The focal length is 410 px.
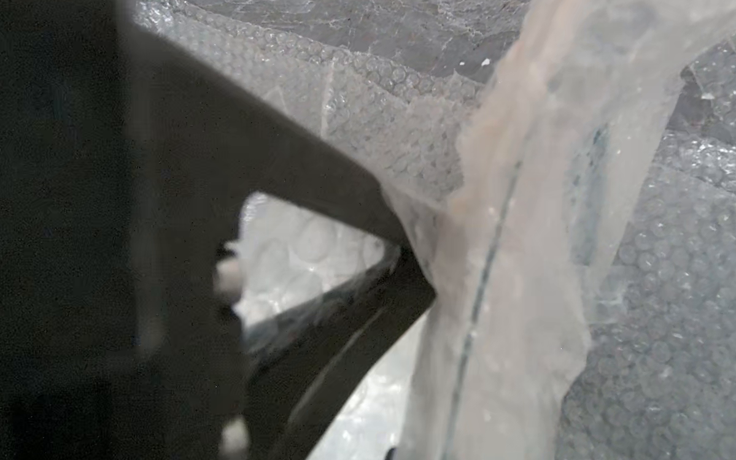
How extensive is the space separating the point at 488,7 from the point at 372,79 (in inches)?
3.75

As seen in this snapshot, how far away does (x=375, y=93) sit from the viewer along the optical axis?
11.28 inches

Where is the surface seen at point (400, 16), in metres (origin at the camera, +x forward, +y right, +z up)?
(0.302, 0.026, 0.146)

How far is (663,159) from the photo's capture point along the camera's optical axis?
21.4cm

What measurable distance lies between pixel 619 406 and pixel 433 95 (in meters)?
0.202

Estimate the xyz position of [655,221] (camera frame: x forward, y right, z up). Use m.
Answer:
(0.206, 0.159, 0.004)

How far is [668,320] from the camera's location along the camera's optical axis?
7.51 inches

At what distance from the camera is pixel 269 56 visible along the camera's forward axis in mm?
324

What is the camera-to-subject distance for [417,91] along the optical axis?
0.909ft

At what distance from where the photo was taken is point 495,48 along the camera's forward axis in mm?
271

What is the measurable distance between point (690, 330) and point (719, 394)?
1.17 inches

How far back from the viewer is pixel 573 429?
191 millimetres

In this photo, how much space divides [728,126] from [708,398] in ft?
0.465

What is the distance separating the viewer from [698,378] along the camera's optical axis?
180 mm

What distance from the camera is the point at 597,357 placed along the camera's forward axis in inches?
7.73

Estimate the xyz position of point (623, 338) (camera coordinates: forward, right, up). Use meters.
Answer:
(0.195, 0.132, -0.052)

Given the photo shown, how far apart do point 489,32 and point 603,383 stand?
0.721ft
